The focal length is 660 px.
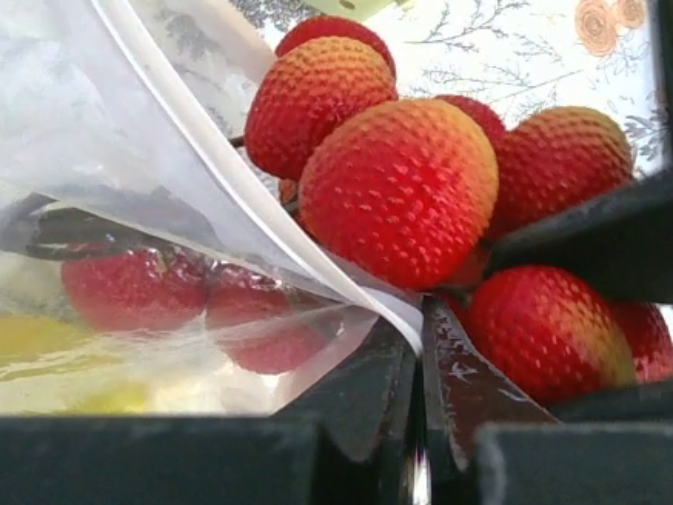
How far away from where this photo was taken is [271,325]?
13.7 centimetres

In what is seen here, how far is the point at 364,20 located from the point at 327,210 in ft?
0.810

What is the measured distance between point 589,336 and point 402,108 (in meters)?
0.056

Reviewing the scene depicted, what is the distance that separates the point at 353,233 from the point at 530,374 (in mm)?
42

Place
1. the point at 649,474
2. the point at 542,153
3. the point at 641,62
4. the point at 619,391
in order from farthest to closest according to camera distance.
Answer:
the point at 641,62
the point at 542,153
the point at 619,391
the point at 649,474

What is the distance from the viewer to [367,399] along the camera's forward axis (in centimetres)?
8.7

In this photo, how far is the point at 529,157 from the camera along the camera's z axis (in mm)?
146

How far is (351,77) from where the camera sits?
0.489ft

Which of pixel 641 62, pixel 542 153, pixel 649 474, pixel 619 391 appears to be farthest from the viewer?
pixel 641 62

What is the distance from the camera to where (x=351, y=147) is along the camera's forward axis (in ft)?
0.409

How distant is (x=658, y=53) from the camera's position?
18.16 inches

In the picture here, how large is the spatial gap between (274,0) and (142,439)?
336mm

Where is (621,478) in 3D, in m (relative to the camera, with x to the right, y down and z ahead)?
(0.014, 0.011, 0.031)

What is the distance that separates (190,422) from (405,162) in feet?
0.299

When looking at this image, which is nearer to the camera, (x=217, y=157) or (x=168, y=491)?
(x=168, y=491)

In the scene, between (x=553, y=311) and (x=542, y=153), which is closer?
(x=553, y=311)

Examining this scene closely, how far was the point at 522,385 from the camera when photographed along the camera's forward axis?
12.0 cm

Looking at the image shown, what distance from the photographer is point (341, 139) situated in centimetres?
12.8

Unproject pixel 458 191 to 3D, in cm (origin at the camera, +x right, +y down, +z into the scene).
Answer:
(2.3, -1.1, 12.3)

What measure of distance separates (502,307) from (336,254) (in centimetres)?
3.4

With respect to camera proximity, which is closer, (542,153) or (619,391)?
(619,391)

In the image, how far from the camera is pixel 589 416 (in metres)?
0.112

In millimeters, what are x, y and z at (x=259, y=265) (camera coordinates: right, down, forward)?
(-14, 2, 130)
